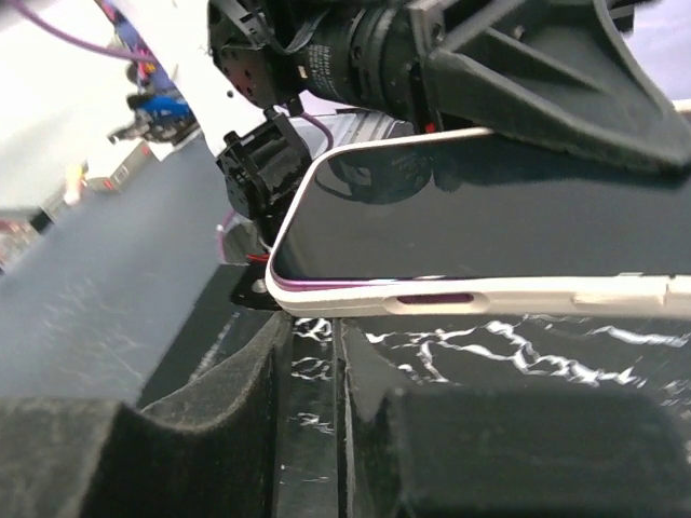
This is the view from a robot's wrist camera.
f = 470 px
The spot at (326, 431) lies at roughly 14.3 inches from the camera.
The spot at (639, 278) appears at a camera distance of 4.0 inches.
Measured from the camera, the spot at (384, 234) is 5.4 inches away.
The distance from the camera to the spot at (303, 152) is 17.9 inches.
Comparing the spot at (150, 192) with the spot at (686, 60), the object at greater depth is the spot at (150, 192).
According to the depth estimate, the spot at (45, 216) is 29.6 inches from the camera.
